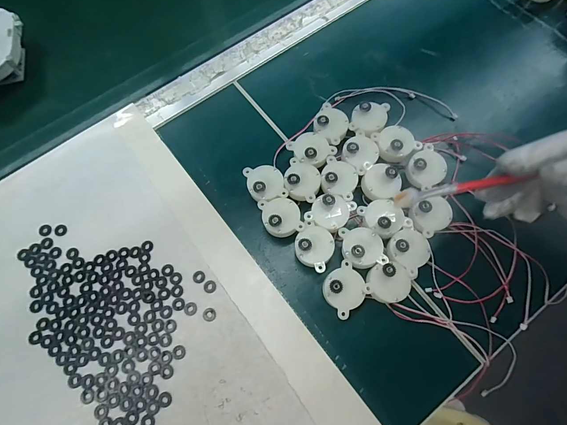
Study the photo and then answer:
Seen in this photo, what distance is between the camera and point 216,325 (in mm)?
267

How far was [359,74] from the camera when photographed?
13.88 inches

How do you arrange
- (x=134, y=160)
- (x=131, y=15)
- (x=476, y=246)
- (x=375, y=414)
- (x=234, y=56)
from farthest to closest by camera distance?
(x=131, y=15) → (x=234, y=56) → (x=134, y=160) → (x=476, y=246) → (x=375, y=414)

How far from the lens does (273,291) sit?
0.277 metres

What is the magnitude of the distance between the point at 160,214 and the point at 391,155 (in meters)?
0.216

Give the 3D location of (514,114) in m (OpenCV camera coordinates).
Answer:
(0.234, -0.100, 0.332)

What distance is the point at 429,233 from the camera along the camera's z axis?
0.877ft

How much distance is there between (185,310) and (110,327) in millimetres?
63

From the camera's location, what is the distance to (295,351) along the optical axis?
260mm

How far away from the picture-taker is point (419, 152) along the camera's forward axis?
0.951 feet

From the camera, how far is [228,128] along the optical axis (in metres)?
0.334

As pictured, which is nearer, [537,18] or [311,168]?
[311,168]

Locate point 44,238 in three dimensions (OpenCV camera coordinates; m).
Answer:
(-0.216, 0.023, 0.291)

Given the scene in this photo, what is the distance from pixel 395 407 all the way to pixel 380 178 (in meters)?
0.183

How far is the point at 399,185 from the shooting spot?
0.282 m

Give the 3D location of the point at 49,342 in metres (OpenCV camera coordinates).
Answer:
(-0.191, 0.106, 0.262)

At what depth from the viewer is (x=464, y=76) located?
34.5 cm

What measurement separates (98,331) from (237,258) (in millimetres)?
128

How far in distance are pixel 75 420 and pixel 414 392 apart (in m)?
0.260

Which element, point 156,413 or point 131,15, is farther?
point 131,15

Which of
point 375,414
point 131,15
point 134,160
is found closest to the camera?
point 375,414

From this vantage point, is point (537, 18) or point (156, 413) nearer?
point (156, 413)

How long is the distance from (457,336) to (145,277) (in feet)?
0.864
